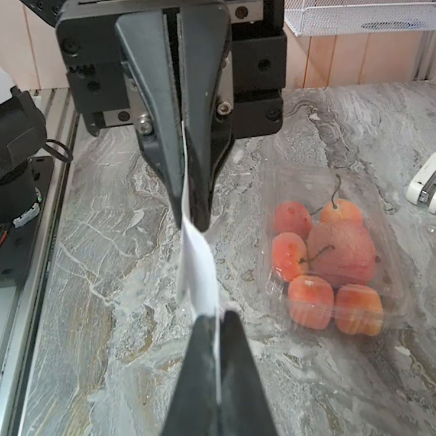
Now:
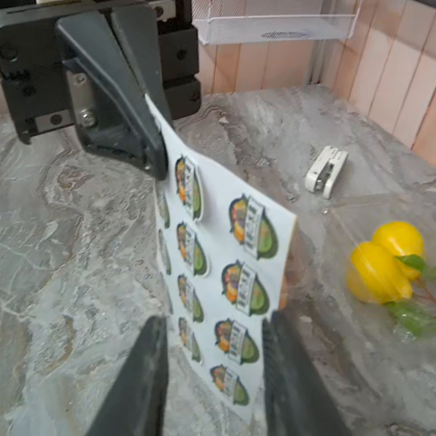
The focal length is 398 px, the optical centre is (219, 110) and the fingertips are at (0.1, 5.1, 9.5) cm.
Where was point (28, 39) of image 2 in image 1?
[89, 34]
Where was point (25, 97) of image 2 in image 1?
[89, 92]
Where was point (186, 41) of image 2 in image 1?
[270, 50]
